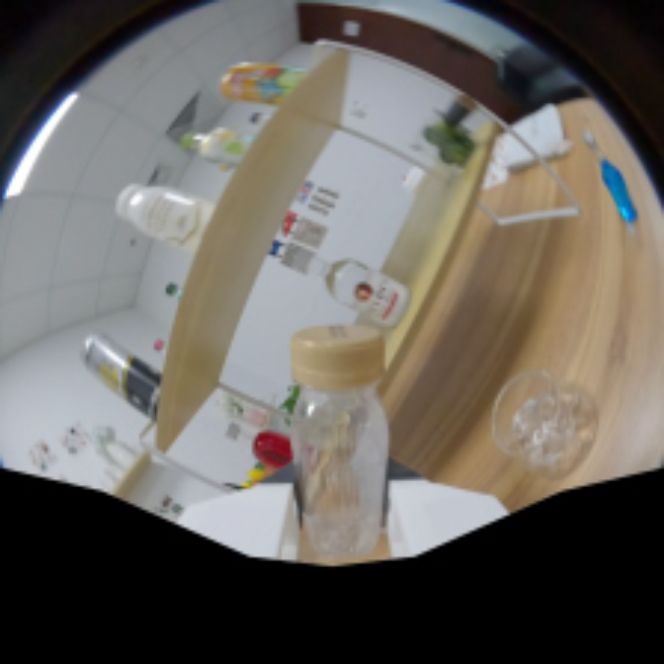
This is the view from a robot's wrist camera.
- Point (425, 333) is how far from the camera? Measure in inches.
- I'd say 19.6 inches.
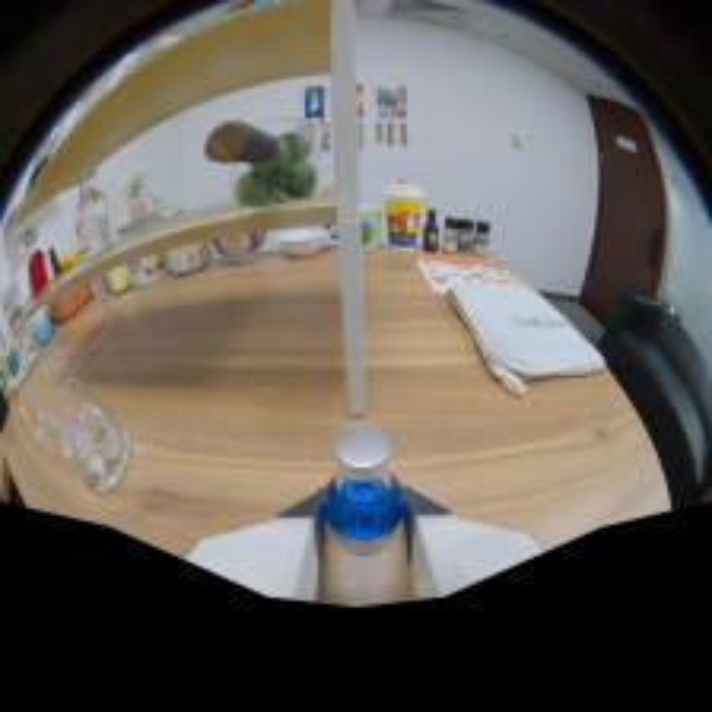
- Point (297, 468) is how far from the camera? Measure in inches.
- I'd say 7.3 inches.
